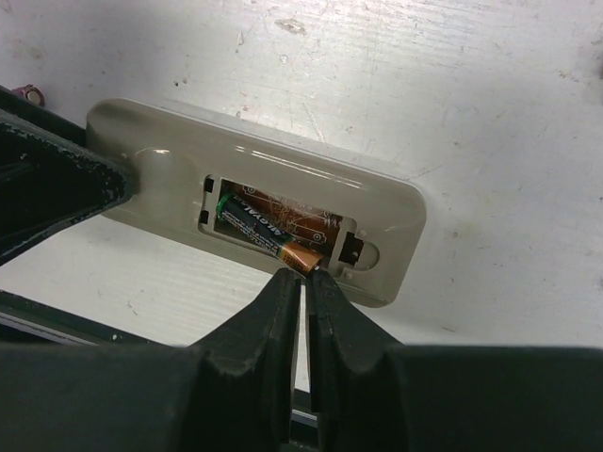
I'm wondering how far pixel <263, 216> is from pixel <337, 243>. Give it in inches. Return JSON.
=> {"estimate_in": 1.2}
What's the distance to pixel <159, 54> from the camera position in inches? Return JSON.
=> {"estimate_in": 6.2}
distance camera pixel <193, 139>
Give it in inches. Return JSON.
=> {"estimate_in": 5.8}
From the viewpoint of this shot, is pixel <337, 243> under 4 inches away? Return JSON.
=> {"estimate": false}
